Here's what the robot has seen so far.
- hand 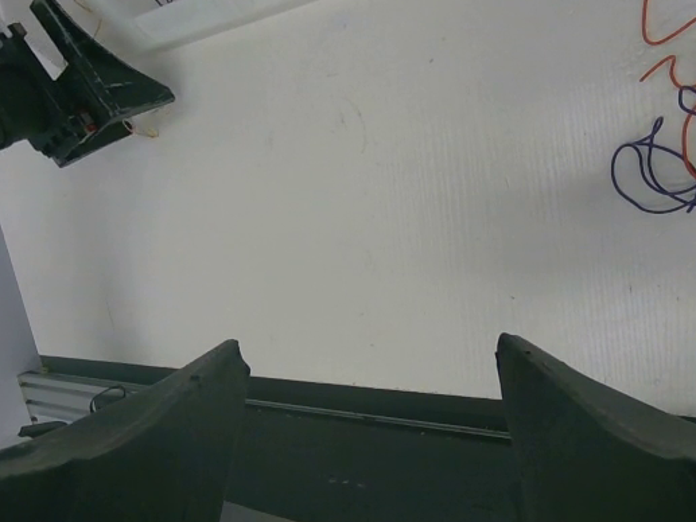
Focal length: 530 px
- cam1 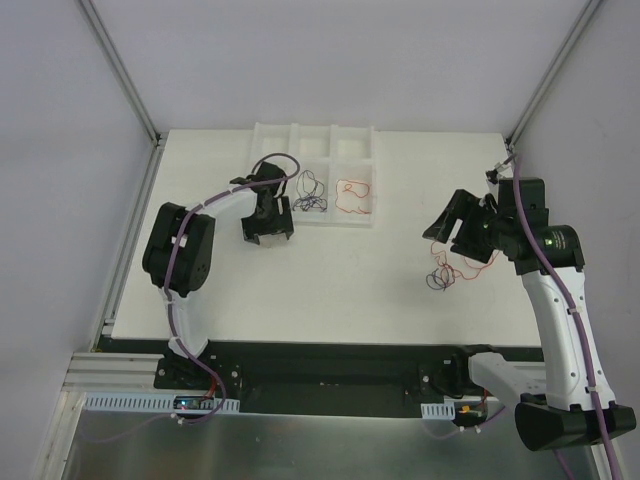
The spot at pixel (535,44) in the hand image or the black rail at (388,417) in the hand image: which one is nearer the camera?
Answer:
spot at pixel (535,44) in the hand image
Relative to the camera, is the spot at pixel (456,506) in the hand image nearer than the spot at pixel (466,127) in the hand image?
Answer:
no
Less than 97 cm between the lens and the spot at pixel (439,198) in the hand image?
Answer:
yes
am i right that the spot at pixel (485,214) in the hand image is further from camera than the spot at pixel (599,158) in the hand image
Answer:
yes
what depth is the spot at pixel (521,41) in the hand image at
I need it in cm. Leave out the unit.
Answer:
33.7
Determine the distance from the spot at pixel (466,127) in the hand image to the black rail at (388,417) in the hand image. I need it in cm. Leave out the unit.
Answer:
25.8
